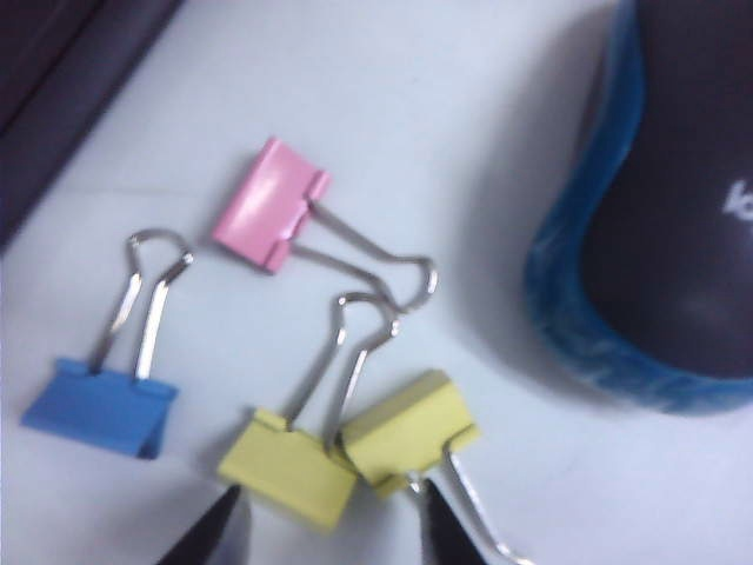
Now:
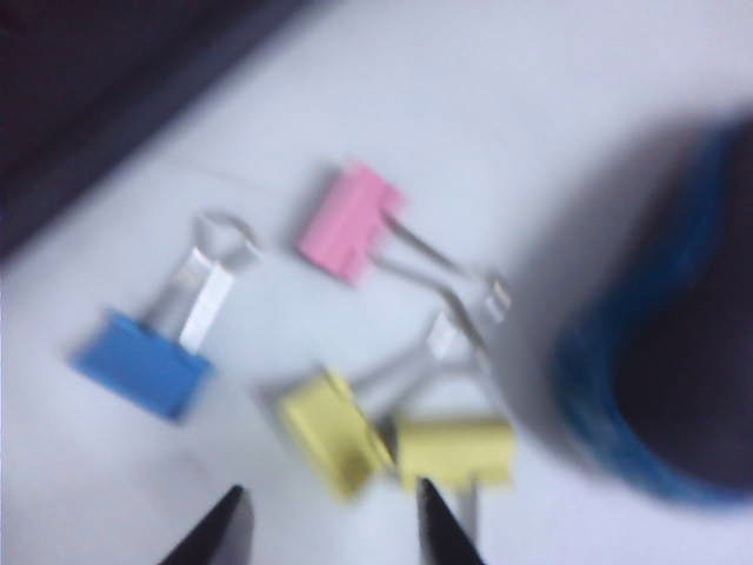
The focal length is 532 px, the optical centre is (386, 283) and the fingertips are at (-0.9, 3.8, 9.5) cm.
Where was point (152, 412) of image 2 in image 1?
[121, 453]
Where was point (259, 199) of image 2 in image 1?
[179, 204]
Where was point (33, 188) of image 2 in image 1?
out of view
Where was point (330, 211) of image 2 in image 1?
[248, 199]
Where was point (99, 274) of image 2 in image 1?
[39, 324]
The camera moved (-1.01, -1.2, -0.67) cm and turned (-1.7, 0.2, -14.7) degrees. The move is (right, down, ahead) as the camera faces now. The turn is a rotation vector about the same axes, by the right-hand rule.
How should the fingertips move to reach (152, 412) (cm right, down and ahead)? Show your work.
In image 1: (121, 453)
Lens distortion: small
Corrected for the turn = (121, 453) rotated by (1.7, -0.2, 14.7) degrees = (88, 364)
Shift in x = 88 − 152 = -64 px
Pixels from centre = 88 − 386 = -298 px
Depth = (focal length × move right − pixels from centre × move ahead) / shift = (532 × (-1.01) − (-298) × (-0.67)) / (-64) = (-537.32 − 199.66) / (-64) = -736.98 / (-64) = 11.5 cm
Right of the camera = (x − centre x) × depth / focal length = (152 − 386) × 11.5 / 532 = -5.1 cm
Down from the camera = (y − centre y) × depth / focal length = (412 − 283) × 11.5 / 532 = 2.8 cm
From the fingertips = (right, down, depth) − fingertips = (-5.1, 2.8, 11.5) − (-0.9, 3.8, 9.5) = (-4.2, -1.0, 2.0) cm
Would the fingertips close on that exact spot? no
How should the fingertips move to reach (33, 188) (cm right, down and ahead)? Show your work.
In image 1: out of view, so can't triangulate
Depth ≈ 11.4 cm
Right of the camera = (x − centre x) × depth / focal length = (33 − 386) × 11.4 / 532 = -7.6 cm
Down from the camera = (y − centre y) × depth / focal length = (188 − 283) × 11.4 / 532 = -2.0 cm
From the fingertips = (right, down, depth) − fingertips = (-7.6, -2.0, 11.4) − (-0.9, 3.8, 9.5) = (-6.7, -5.8, 1.9) cm
Would the fingertips close on that exact spot? no
